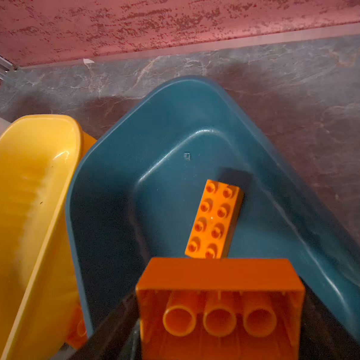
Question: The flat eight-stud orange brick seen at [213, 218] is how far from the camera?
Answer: 16.7 centimetres

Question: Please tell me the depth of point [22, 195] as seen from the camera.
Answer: 32.1 centimetres

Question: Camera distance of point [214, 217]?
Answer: 16.7 centimetres

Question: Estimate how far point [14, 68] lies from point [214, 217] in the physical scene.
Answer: 64.1 centimetres

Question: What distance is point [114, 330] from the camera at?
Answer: 7.1 centimetres

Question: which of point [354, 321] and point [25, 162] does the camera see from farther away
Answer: point [25, 162]

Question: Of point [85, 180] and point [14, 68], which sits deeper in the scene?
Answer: point [14, 68]

